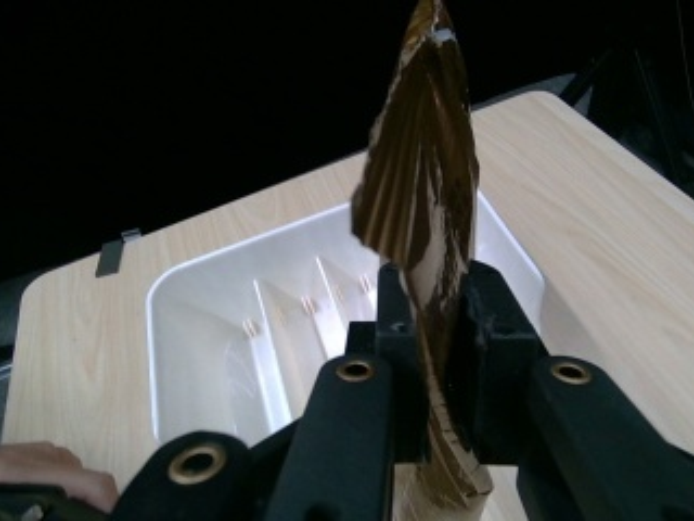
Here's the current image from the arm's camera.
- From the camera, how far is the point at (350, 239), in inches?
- 14.1in
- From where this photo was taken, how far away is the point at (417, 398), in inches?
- 3.0in
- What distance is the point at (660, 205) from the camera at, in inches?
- 15.5in
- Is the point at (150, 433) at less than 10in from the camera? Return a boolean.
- false
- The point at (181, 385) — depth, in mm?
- 306mm
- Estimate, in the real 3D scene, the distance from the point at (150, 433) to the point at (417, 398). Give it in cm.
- 34.4cm
